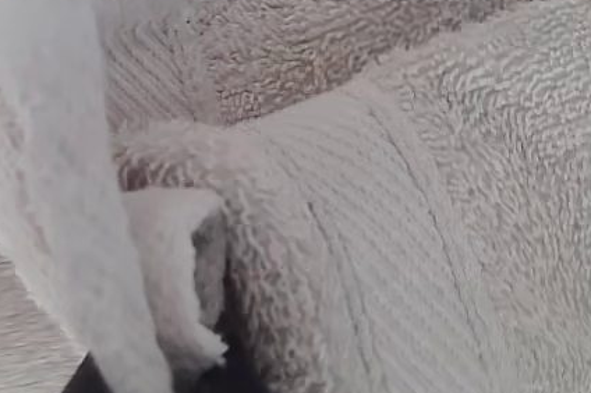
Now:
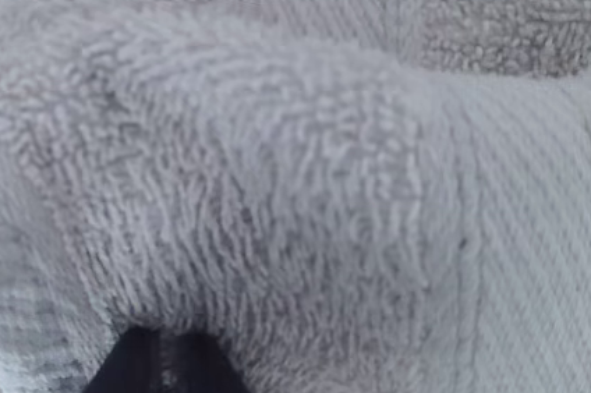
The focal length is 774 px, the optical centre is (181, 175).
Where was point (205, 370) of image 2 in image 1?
on the gripper
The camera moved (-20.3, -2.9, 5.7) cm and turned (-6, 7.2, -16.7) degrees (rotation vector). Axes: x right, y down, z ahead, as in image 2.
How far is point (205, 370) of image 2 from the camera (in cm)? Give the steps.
Match in image 1: it moves with the camera, so can't triangulate
Estimated depth: about 7.8 cm
